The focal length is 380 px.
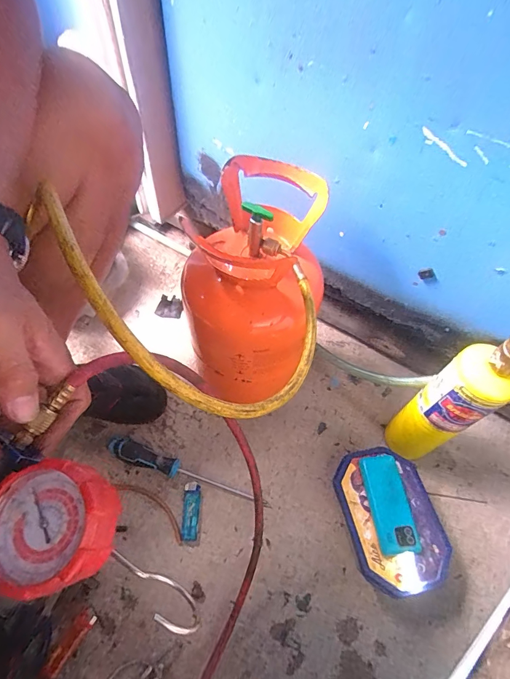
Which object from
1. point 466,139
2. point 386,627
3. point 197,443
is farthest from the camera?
point 197,443

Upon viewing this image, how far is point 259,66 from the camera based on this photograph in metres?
0.454

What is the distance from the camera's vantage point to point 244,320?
45.0cm

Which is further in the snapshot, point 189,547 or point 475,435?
point 475,435

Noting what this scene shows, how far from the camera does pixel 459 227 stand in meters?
0.440

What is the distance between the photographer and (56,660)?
1.511 feet

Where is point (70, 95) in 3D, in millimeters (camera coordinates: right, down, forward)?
(-159, -210, 332)

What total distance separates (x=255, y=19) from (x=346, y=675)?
2.556 feet

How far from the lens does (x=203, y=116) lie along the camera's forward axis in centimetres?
55.4

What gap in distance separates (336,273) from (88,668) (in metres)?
0.634

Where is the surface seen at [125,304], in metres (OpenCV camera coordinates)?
(-0.267, -0.071, 0.779)

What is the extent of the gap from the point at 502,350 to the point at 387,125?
267 mm

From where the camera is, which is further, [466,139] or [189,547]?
[189,547]

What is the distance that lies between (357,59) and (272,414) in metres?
0.508

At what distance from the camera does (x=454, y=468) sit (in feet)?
2.018

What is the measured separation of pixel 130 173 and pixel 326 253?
0.304 metres

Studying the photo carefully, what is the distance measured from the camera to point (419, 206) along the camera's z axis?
44.6cm

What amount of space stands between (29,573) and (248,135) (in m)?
0.543

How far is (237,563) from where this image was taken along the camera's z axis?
1.751ft

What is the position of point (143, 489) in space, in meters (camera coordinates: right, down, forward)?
(-0.173, 0.234, 0.580)

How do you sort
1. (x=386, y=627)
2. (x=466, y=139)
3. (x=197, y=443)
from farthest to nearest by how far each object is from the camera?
(x=197, y=443), (x=386, y=627), (x=466, y=139)

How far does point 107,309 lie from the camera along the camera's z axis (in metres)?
0.235

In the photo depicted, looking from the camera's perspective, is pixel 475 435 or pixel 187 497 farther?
pixel 475 435
